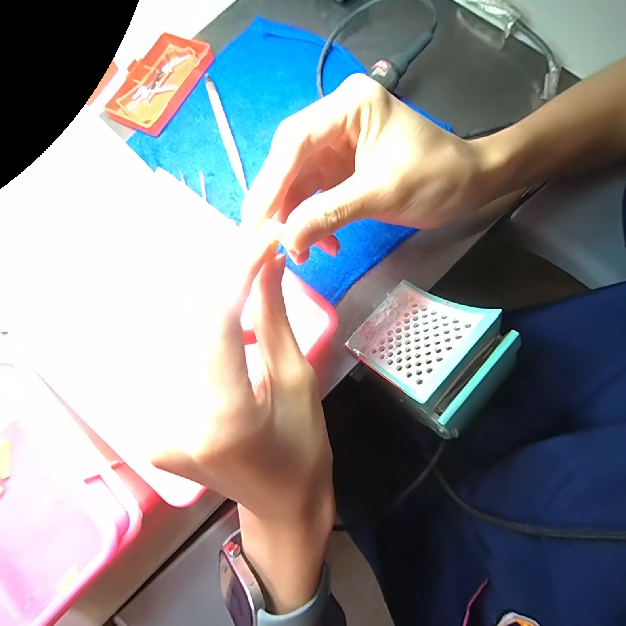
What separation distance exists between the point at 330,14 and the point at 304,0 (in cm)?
3.8

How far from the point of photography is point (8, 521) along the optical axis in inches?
8.76

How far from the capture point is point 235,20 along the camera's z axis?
0.328 meters

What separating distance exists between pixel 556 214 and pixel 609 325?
10.5cm

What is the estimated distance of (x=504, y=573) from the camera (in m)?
0.205

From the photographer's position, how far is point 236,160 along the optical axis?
0.935ft

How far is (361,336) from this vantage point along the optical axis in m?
0.248

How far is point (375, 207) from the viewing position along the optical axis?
157 millimetres

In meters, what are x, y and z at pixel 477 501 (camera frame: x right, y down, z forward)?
(0.134, 0.154, 0.250)

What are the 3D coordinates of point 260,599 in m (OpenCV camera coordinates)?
(-0.028, 0.150, 0.161)

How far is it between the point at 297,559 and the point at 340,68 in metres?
0.398

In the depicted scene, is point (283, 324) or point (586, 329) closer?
point (283, 324)

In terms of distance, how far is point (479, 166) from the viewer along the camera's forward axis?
0.167m

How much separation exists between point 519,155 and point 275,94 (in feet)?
0.773

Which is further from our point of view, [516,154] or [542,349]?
[542,349]

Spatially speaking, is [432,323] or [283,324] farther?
[432,323]

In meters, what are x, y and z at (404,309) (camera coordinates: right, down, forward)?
(0.074, -0.003, 0.248)

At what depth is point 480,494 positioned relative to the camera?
25.1 centimetres

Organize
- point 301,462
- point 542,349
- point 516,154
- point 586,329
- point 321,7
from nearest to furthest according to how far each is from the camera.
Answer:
1. point 301,462
2. point 516,154
3. point 586,329
4. point 542,349
5. point 321,7

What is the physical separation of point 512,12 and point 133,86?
37.6 centimetres

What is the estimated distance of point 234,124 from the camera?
297 mm

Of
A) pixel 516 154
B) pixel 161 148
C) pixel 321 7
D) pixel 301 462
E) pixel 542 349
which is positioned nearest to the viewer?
pixel 301 462

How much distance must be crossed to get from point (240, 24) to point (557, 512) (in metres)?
0.511
